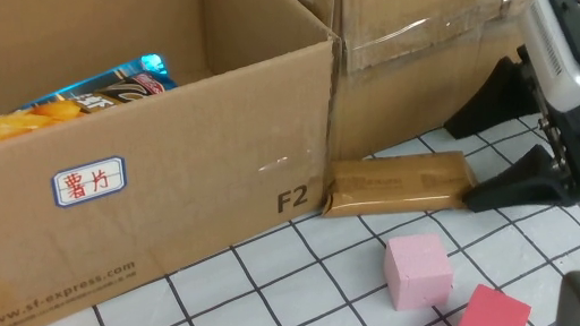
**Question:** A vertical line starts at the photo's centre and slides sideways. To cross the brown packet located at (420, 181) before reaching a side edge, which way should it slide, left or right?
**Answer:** right

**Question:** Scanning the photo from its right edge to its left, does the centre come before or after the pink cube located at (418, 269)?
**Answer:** after

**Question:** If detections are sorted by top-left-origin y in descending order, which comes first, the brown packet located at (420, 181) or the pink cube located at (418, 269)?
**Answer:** the pink cube

